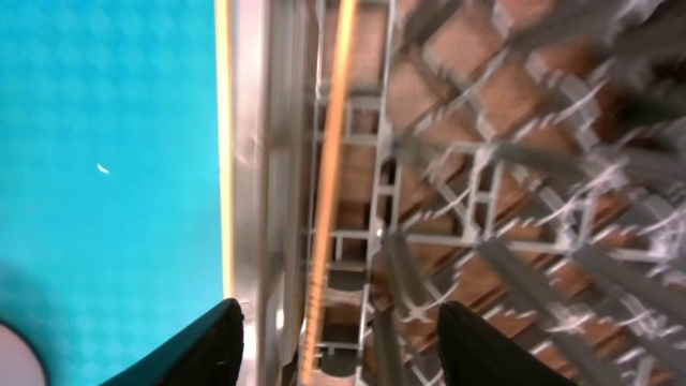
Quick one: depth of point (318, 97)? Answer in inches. 7.1 in
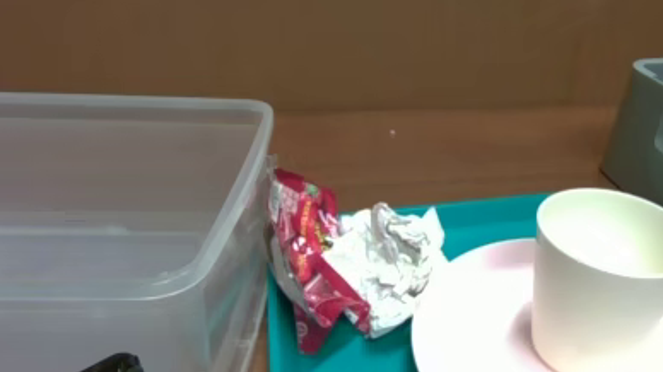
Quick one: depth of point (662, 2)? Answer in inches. 22.6 in
